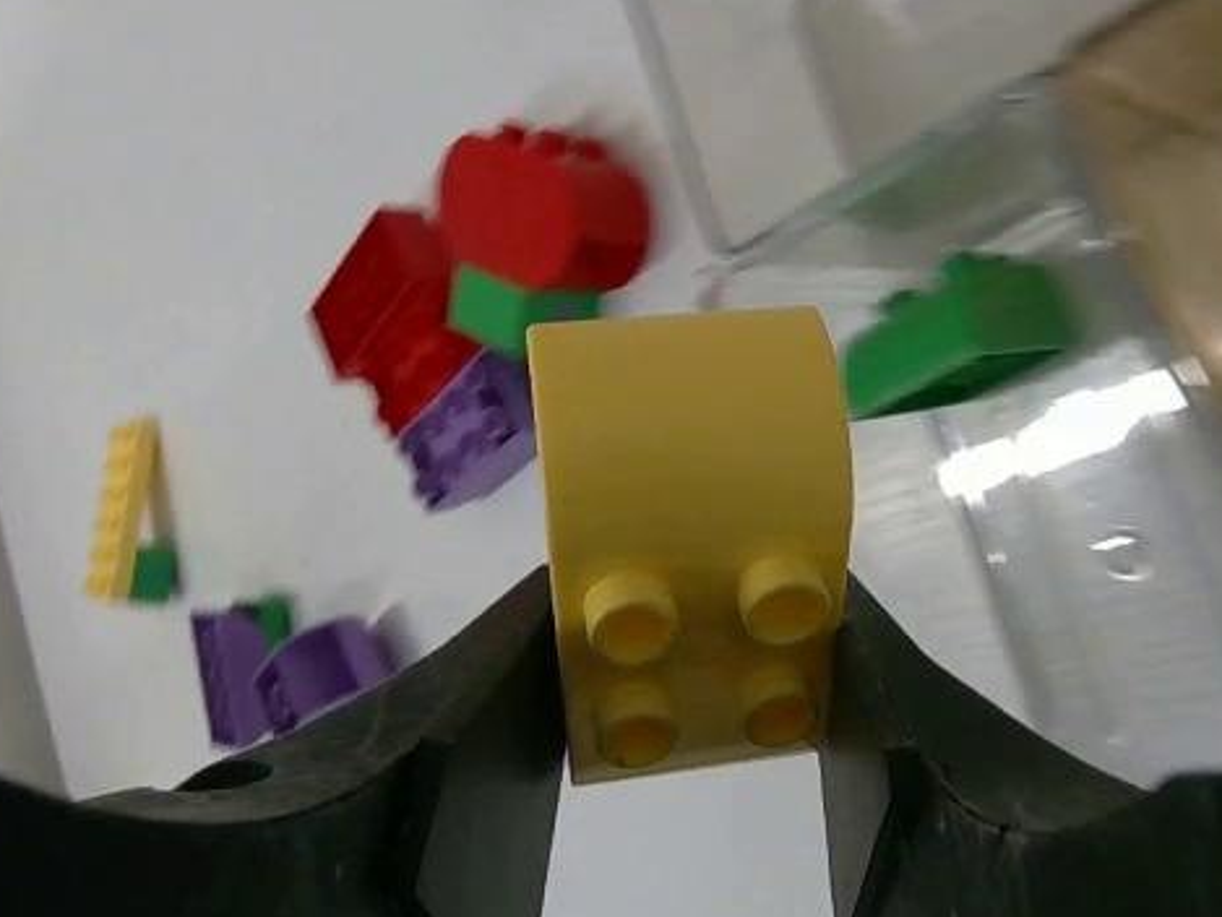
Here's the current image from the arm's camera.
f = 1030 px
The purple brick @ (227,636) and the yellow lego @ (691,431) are four hundred seventeen millimetres apart.
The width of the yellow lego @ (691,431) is thirty millimetres.
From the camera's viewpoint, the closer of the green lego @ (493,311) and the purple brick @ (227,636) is the green lego.
